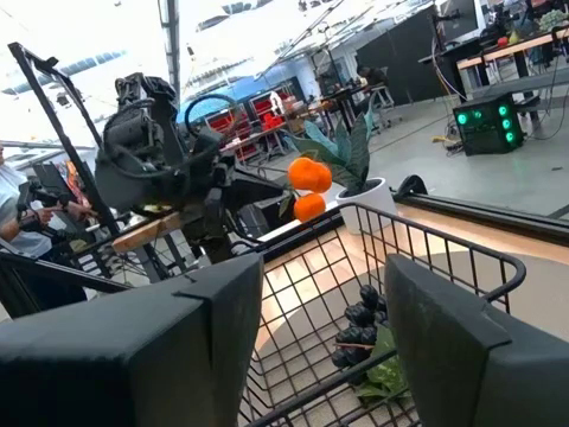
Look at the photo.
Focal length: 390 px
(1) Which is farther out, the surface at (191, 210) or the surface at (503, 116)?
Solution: I'd go with the surface at (503, 116).
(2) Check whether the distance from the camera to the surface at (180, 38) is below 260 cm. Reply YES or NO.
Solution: NO
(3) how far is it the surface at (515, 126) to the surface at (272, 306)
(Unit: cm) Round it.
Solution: I get 434 cm.
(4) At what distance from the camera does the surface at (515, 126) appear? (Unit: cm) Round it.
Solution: Its depth is about 400 cm.
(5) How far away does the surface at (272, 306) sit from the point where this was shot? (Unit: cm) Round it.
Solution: The surface at (272, 306) sits about 58 cm away.
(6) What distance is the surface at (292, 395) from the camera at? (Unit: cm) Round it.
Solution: Somewhere near 38 cm.
